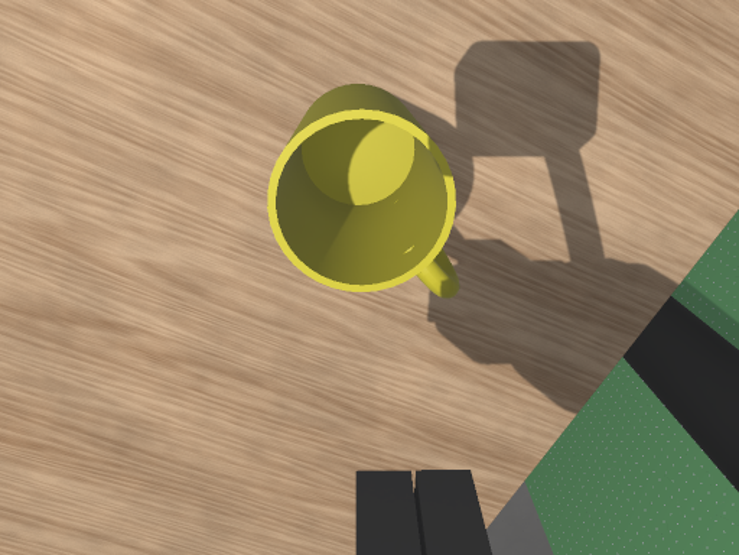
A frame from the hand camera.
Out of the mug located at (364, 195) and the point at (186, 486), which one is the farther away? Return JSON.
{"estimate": "point at (186, 486)"}
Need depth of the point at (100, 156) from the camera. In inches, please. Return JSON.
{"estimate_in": 11.0}
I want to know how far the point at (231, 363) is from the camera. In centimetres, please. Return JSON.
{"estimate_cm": 33.7}
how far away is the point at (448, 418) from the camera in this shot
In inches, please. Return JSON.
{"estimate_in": 14.3}
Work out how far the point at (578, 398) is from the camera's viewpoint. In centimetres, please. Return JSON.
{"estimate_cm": 35.9}
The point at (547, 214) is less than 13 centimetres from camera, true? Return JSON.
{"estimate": false}
